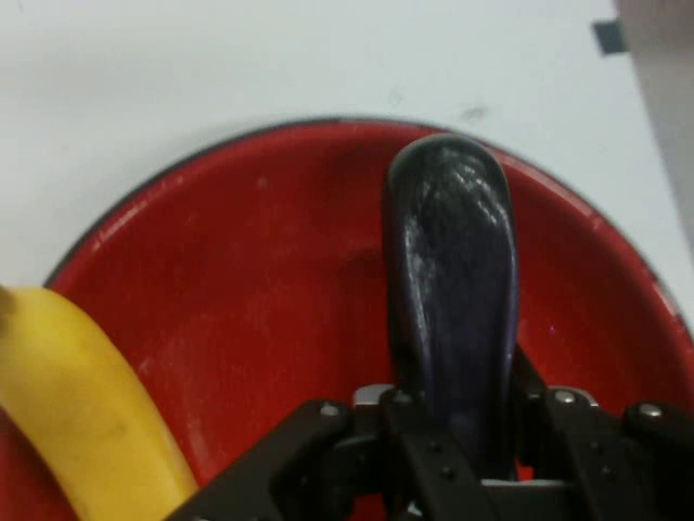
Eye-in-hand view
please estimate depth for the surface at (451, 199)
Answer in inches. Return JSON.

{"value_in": 6.3}

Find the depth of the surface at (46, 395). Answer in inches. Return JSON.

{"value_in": 7.5}

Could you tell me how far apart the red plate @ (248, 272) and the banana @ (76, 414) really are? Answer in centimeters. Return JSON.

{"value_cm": 8.8}

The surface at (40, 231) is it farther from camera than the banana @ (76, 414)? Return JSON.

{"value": true}

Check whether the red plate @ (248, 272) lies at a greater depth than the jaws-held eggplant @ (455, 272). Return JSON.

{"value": true}

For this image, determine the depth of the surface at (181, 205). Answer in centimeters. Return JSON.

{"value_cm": 24.0}

